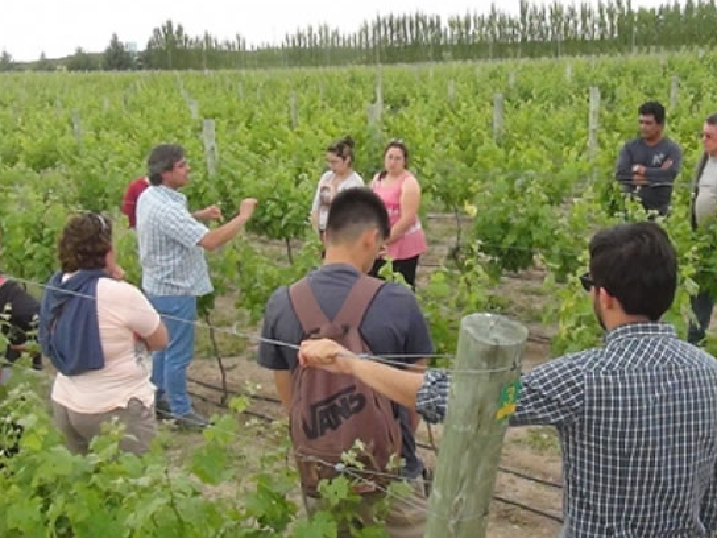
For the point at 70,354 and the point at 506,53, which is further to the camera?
the point at 506,53

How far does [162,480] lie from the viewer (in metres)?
2.76

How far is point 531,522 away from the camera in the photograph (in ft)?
15.6

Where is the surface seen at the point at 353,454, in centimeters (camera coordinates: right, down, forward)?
(-1, 54, 270)

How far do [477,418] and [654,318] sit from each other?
1.59ft

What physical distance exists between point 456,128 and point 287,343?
10.9 meters

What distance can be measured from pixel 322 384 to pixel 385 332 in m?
0.25

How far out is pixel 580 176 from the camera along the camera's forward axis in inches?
331

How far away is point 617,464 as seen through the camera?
2103mm

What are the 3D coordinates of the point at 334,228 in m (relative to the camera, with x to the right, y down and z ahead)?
(-0.07, -0.12, 2.90)

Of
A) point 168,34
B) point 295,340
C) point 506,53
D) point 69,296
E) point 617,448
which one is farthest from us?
point 168,34

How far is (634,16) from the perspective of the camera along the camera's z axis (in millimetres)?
39320

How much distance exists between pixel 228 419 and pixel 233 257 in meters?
3.81

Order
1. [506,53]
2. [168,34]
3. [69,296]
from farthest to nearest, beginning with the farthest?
1. [168,34]
2. [506,53]
3. [69,296]

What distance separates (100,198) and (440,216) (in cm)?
435

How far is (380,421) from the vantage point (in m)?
2.79

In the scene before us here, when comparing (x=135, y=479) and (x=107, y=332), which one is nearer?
(x=135, y=479)

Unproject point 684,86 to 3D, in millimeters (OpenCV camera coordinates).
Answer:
(7609, -4273, 21273)

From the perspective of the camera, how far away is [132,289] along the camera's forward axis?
3.83 meters

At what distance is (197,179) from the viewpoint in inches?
392

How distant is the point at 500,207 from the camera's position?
24.0 ft

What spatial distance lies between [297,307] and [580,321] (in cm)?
227
